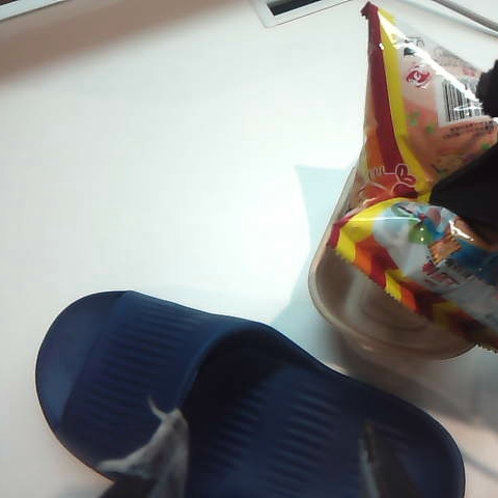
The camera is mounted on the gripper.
If the plastic packet at (466, 275) slid steadily leftward across the picture while the blue slipper at (277, 420) stayed put, would their side-to-side gap shrink at first?
yes

Which half of the photo could be discarded by mistake without losing the plastic packet at (466, 275), left or right?
left

